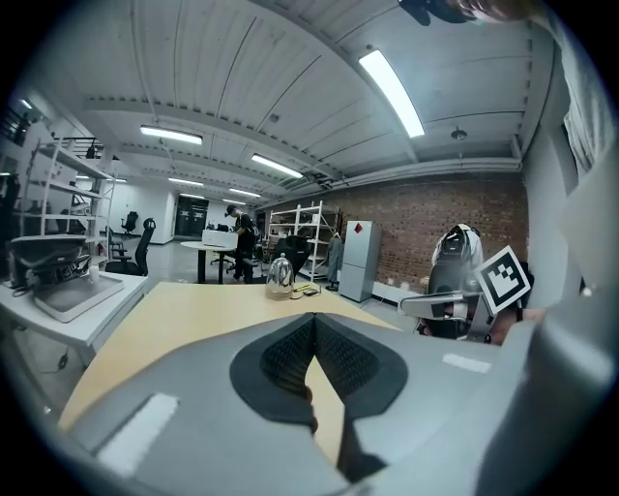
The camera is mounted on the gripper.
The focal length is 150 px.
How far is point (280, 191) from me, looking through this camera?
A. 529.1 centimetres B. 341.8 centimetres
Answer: A. 529.1 centimetres
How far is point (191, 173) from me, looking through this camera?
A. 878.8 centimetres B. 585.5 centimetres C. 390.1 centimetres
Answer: C. 390.1 centimetres
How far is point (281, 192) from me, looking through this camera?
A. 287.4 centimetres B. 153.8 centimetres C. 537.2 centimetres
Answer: C. 537.2 centimetres
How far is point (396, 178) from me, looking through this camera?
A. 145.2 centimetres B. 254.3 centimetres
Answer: B. 254.3 centimetres
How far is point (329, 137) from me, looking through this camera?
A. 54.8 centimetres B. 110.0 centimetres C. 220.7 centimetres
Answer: C. 220.7 centimetres
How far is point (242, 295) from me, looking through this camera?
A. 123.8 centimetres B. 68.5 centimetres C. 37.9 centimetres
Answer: B. 68.5 centimetres
